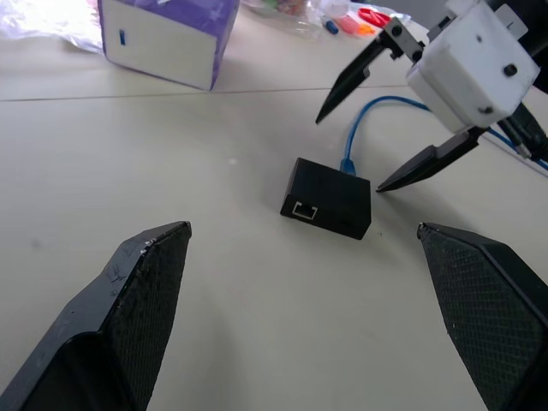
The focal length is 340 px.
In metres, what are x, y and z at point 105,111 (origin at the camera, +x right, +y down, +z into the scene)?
(-0.111, -0.063, 0.222)

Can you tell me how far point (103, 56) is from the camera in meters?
0.269

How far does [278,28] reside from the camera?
43.2cm

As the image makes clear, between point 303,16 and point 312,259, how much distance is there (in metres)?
0.405

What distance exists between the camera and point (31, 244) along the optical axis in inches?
5.42

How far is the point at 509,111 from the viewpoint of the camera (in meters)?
0.134

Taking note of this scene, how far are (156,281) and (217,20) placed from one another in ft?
0.775

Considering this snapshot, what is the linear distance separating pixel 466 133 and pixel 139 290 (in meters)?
0.207

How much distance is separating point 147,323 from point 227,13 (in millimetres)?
264

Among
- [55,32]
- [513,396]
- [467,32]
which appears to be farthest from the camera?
[55,32]

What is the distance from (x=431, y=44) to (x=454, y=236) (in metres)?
0.097

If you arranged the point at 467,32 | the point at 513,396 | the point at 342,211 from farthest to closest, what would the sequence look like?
the point at 342,211 > the point at 467,32 > the point at 513,396

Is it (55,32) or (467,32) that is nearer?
(467,32)

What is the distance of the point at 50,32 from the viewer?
0.253 meters

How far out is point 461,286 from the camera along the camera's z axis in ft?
0.257

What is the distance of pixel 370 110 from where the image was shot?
0.328 meters

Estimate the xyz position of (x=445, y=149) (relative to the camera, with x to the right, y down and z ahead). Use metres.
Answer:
(0.110, -0.036, 0.214)

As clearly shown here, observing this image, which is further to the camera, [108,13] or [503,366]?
[108,13]

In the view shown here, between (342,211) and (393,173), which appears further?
(393,173)

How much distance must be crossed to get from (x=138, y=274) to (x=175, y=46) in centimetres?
22.1

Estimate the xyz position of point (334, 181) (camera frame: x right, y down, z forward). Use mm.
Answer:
(37, -15, 209)

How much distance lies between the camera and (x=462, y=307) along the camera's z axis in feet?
0.255

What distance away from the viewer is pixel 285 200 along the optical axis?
19.3cm
